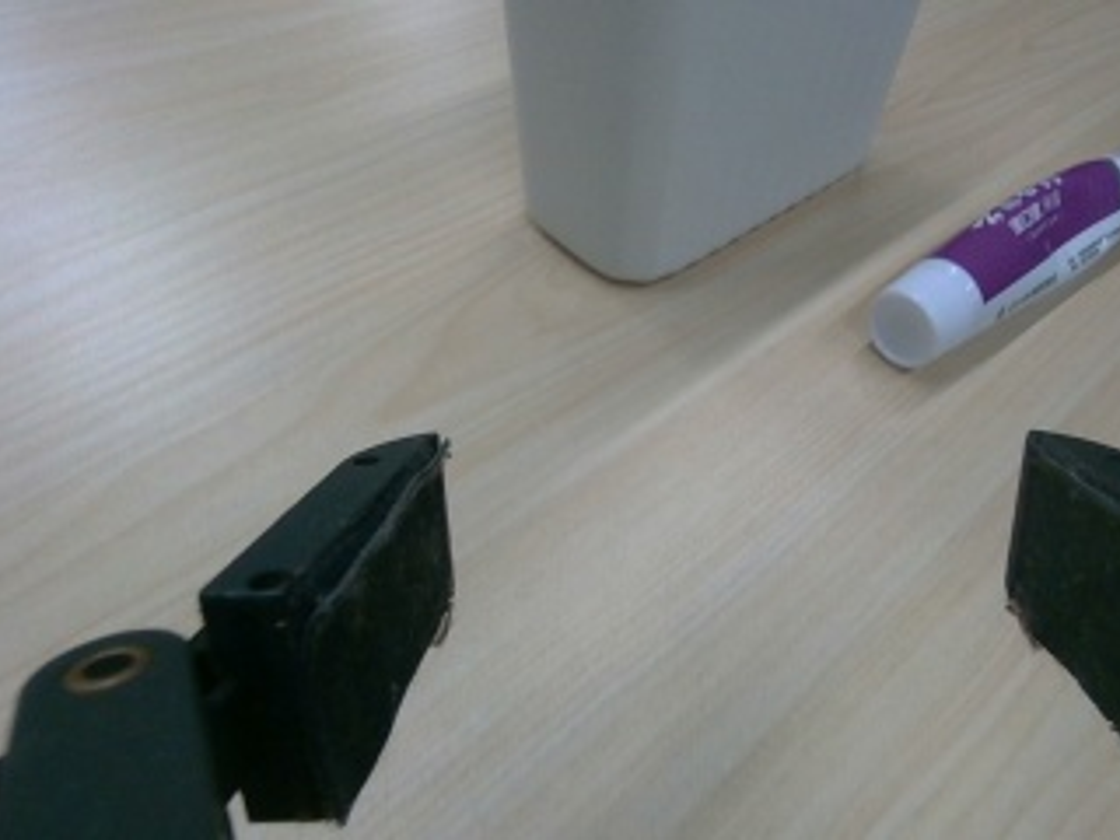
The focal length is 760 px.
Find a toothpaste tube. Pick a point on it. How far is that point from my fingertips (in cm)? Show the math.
Where the fingertips would meet: pixel (737, 470), depth ~ 11.4 cm
Toothpaste tube: pixel (1044, 236), depth ~ 26.3 cm
Forward = object depth - fingertip depth = 26.3 - 11.4 = 14.9 cm
Right of the fingertips ~ 12.0 cm
Down from the fingertips ~ -7.2 cm
Distance = sqrt(forward**2 + right**2 + down**2) = sqrt(14.9**2 + 12.0**2 + (-7.2)**2) = 20.4 cm
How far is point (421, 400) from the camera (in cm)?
22.1
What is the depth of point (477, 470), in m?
0.208
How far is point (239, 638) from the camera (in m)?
0.063
